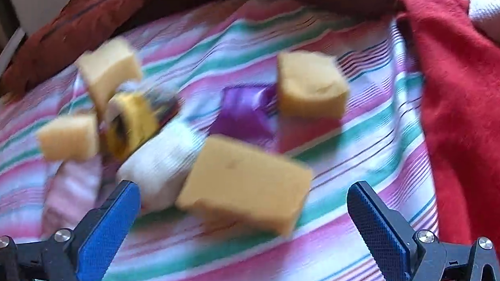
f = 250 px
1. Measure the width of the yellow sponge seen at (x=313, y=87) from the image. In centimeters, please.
About 5.9 centimeters.
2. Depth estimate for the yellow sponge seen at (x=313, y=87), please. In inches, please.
About 7.6 inches.
